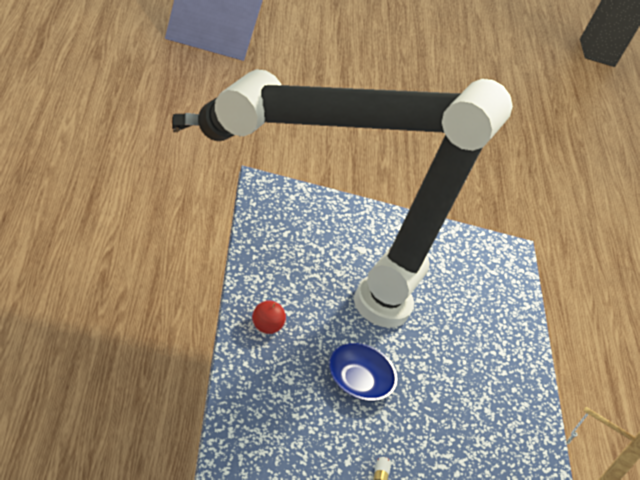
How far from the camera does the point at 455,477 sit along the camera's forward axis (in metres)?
1.970

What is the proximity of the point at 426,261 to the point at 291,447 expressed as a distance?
50.2 centimetres

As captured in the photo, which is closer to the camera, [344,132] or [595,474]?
[595,474]

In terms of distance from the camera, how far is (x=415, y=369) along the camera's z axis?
2.134 m

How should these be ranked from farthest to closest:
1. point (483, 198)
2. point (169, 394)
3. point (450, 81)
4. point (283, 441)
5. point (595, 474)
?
1. point (450, 81)
2. point (483, 198)
3. point (595, 474)
4. point (169, 394)
5. point (283, 441)

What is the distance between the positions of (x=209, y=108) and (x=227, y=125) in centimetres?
11.7

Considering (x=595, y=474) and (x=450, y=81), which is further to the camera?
(x=450, y=81)

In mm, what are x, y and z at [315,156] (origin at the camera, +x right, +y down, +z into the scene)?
(-15, -282, 3563)

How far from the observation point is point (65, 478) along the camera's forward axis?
2429mm

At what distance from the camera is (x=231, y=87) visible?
1.960 meters

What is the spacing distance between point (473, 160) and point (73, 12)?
7.340 ft

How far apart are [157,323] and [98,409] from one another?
332 mm

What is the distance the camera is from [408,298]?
222.4cm

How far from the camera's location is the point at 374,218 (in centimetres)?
243.3

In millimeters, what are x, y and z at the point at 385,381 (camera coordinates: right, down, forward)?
(128, 278, 2071)

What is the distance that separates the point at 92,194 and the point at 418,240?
1371mm

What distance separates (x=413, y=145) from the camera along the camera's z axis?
378.1cm

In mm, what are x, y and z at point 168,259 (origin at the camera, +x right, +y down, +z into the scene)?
(-433, 56, 3019)

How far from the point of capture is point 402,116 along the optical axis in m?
1.895

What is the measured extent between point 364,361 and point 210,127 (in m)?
0.556

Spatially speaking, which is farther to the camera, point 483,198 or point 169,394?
point 483,198

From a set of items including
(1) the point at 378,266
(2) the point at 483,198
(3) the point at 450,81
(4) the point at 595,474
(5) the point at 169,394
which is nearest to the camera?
(1) the point at 378,266

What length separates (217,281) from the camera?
9.893ft
